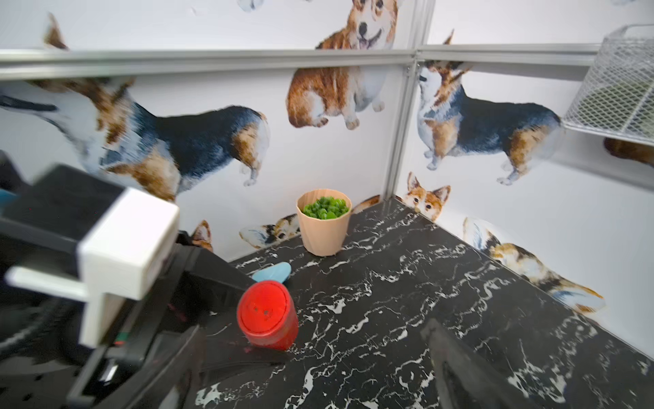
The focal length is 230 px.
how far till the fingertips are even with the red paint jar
Depth-wise, along the approach, the red paint jar lies in front of the fingers by 30 millimeters.
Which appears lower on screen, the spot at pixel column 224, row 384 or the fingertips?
In the camera image, the spot at pixel column 224, row 384 appears lower than the fingertips.
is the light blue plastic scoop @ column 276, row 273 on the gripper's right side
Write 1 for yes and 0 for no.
0
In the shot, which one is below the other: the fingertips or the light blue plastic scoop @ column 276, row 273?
The fingertips appear below the light blue plastic scoop @ column 276, row 273 in the shot.
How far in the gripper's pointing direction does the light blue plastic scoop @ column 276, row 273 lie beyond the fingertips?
In the pointing direction, the distance still to close between the jaws and the light blue plastic scoop @ column 276, row 273 is 335 millimeters.
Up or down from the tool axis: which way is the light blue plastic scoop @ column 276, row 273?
In the end effector's frame, the vertical direction toward the light blue plastic scoop @ column 276, row 273 is down.
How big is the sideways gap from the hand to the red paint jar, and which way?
Seen from the wrist camera, the red paint jar is offset from the fingertips by 30 millimeters to the left.
